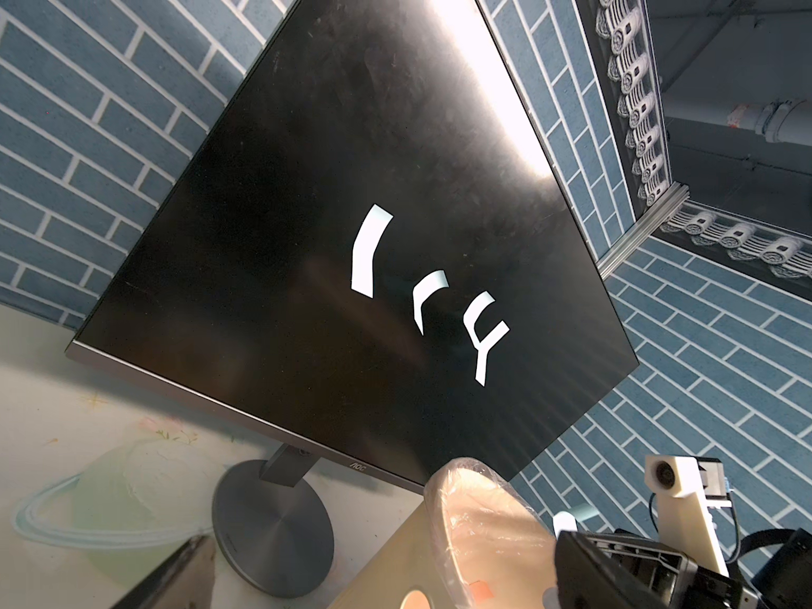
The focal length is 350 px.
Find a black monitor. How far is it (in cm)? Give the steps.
Position in the image: (356, 290)
Opposite edges: (292, 447), (520, 99)
Span in pixels = √((520 − 292)² + (447 − 99)²) = 416 px
Actual span ≈ 36.6 cm
Depth = focal length × actual span ÷ span in pixels = 350 × 36.6 ÷ 416 = 30.8 cm
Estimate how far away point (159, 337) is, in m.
0.274
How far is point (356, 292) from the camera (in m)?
0.313
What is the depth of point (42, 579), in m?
0.306
